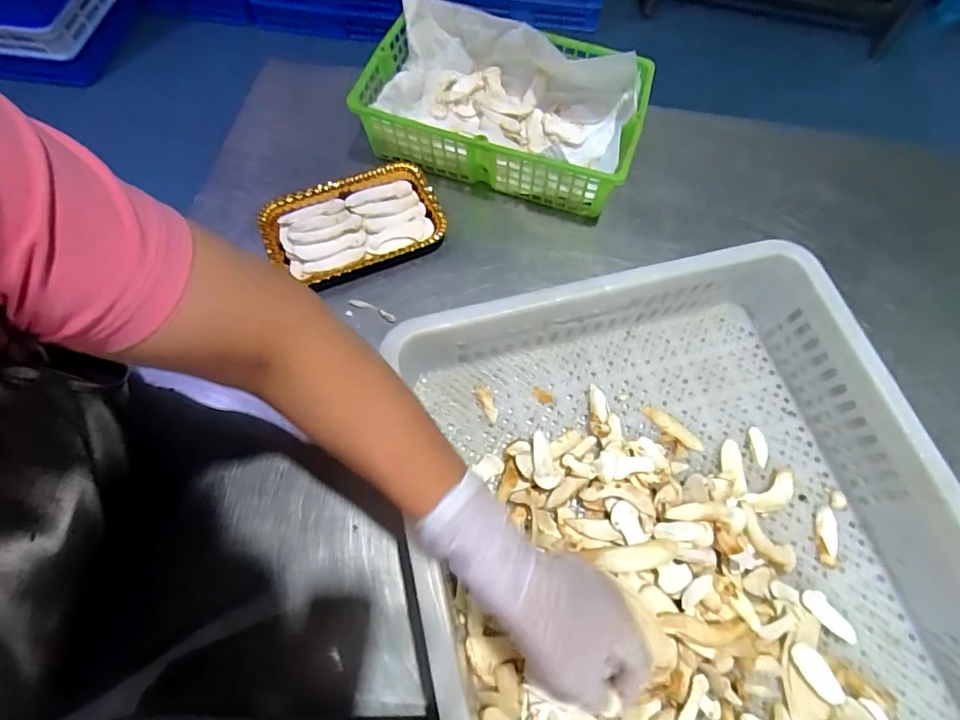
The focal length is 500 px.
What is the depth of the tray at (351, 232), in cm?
56.8
